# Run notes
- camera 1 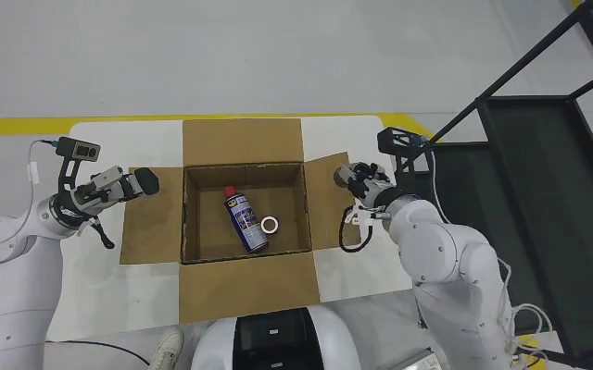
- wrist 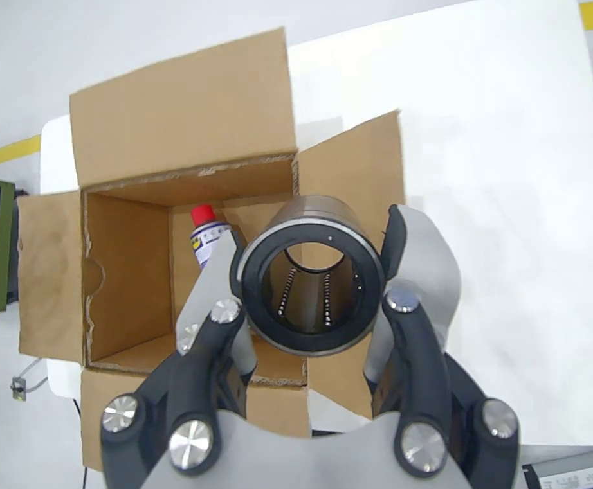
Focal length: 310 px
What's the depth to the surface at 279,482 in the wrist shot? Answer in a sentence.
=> Along the camera's viewing axis, the surface at 279,482 in the wrist shot is 55 millimetres out.
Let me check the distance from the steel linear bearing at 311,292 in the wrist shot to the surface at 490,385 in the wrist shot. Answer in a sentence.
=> The vector from the steel linear bearing at 311,292 in the wrist shot to the surface at 490,385 in the wrist shot has a length of 386 millimetres.
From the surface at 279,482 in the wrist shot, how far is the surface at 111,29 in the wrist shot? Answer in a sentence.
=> The surface at 111,29 in the wrist shot lies at a distance from the surface at 279,482 in the wrist shot of about 2070 millimetres.
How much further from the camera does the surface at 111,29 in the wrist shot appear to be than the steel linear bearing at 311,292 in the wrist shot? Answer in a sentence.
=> The surface at 111,29 in the wrist shot is more remote from the camera than the steel linear bearing at 311,292 in the wrist shot by 1380 millimetres.
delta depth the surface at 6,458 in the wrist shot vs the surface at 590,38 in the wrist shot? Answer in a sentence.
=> The surface at 6,458 in the wrist shot sits deeper in the scene than the surface at 590,38 in the wrist shot, by 779 millimetres.
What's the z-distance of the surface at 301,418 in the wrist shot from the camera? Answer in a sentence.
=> Along the camera's viewing axis, the surface at 301,418 in the wrist shot is 298 millimetres out.
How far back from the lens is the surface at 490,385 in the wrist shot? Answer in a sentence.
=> The camera sees the surface at 490,385 in the wrist shot at a depth of 381 millimetres.
